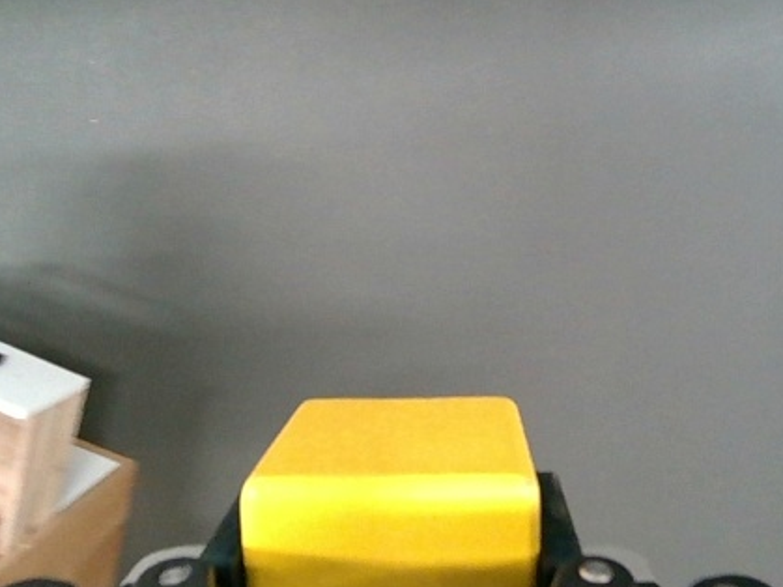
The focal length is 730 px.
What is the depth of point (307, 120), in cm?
66.6
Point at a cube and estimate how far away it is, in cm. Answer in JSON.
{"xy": [389, 533], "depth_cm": 11.9}
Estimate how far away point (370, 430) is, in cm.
14.7
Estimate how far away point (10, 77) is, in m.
0.712
